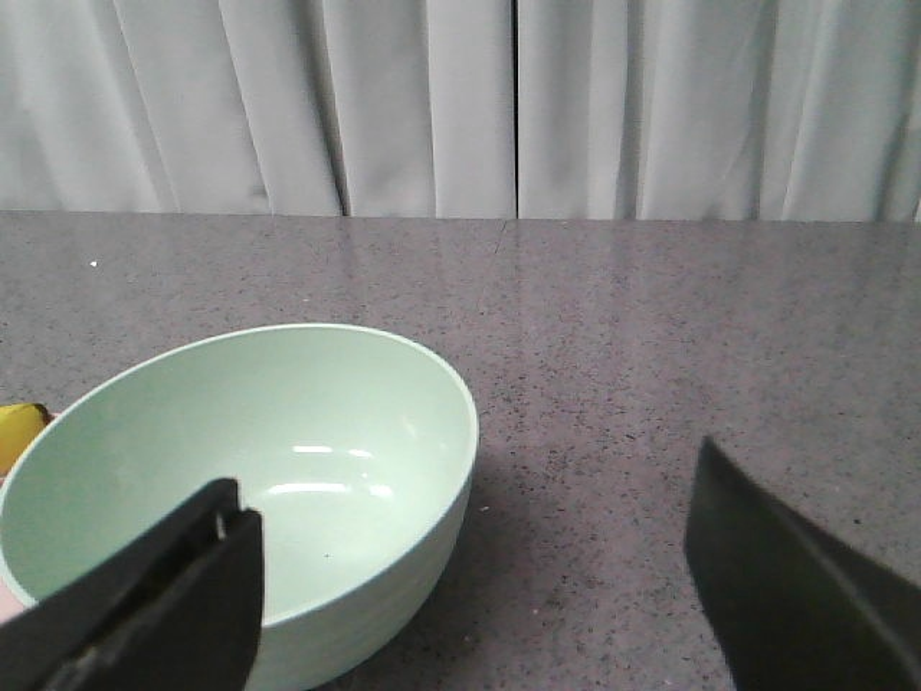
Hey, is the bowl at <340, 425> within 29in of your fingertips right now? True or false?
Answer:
true
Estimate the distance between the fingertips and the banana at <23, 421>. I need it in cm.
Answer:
42cm in a straight line.
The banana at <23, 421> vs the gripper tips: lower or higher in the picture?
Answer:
In the picture, the banana at <23, 421> appears higher than the gripper tips.
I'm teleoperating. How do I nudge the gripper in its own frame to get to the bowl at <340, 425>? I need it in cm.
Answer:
It's 7cm to the left, 12cm down and 26cm forward.
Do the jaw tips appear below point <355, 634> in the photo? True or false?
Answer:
False.
